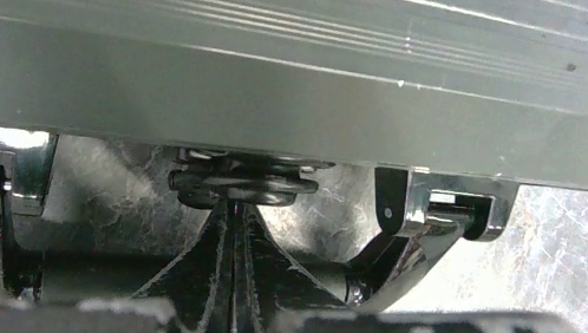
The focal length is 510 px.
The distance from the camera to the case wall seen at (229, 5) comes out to 64 mm.
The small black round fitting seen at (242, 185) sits 112 mm from the camera.
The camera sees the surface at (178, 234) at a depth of 161 mm.
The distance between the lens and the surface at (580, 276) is 232 mm.
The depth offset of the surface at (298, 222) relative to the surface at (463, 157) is 95 mm.
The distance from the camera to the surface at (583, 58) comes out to 84 mm.
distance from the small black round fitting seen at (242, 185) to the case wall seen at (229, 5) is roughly 54 mm
